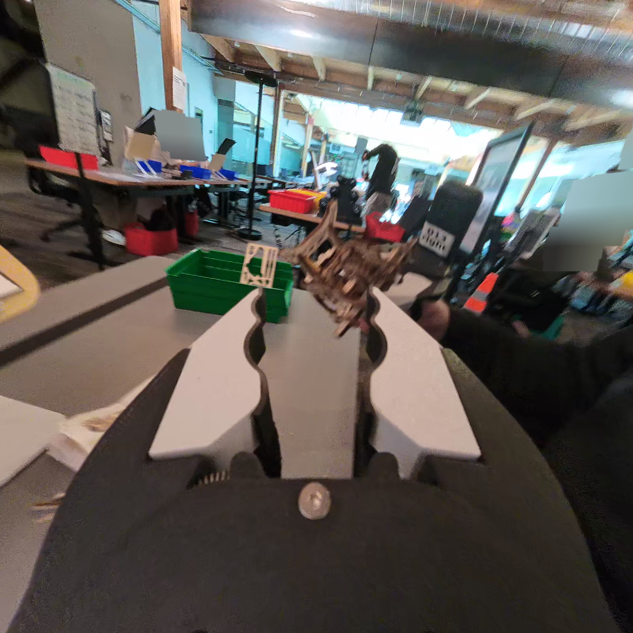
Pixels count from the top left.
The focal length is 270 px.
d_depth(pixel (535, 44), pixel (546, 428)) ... 241 cm
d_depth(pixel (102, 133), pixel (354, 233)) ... 117 cm
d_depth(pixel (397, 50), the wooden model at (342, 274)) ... 309 cm
